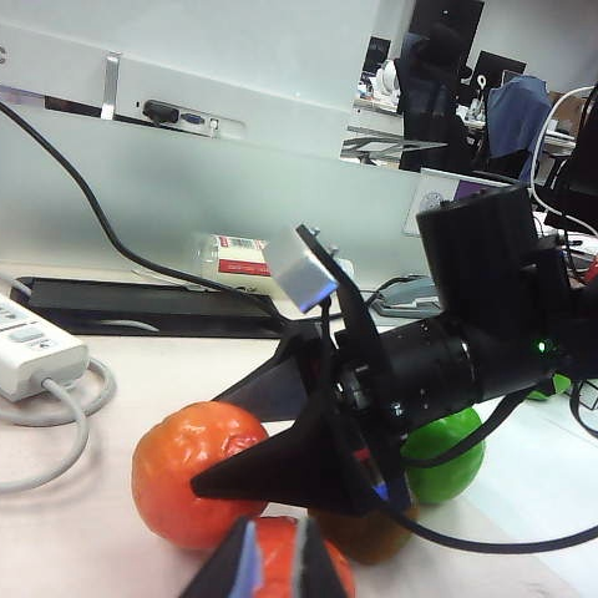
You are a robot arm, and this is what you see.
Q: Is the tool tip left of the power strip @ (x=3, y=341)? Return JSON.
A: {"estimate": false}
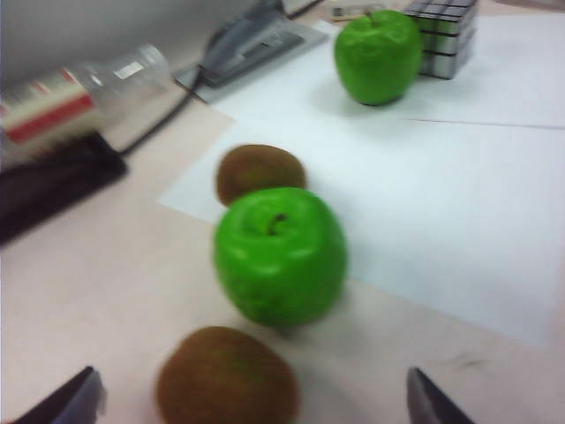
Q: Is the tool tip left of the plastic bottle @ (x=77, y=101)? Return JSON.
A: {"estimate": false}
